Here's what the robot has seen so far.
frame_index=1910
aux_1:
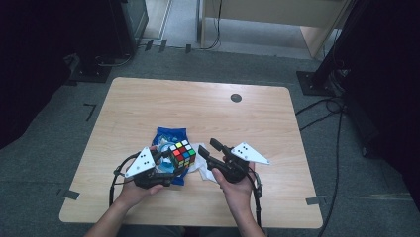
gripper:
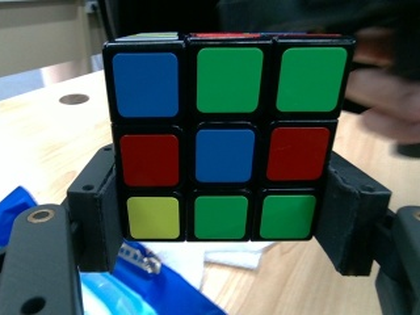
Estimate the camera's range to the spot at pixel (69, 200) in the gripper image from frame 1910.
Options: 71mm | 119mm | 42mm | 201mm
71mm
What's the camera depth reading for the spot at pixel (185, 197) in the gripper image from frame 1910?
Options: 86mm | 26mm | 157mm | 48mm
86mm
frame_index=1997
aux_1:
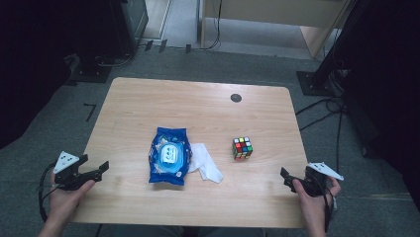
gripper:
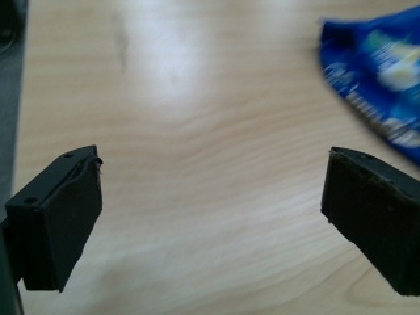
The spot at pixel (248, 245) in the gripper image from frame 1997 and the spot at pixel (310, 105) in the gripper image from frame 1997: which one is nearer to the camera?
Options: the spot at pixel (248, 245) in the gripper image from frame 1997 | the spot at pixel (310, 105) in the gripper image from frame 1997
the spot at pixel (248, 245) in the gripper image from frame 1997
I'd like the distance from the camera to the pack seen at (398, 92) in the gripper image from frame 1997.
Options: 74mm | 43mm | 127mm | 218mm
218mm
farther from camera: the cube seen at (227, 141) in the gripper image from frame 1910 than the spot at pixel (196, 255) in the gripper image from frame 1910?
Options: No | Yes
No
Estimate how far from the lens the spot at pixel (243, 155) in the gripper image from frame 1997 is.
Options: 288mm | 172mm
172mm
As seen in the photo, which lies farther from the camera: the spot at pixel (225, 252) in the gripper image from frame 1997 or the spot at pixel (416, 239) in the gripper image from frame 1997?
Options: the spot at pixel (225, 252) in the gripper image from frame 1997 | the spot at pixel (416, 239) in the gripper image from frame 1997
the spot at pixel (225, 252) in the gripper image from frame 1997
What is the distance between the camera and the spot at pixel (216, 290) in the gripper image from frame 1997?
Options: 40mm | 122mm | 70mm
122mm
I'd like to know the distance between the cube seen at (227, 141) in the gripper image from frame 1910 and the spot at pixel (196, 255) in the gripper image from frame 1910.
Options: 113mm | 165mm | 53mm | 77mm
165mm
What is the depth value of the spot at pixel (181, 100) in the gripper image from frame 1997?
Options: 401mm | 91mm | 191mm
191mm
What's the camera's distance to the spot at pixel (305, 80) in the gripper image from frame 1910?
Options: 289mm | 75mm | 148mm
75mm
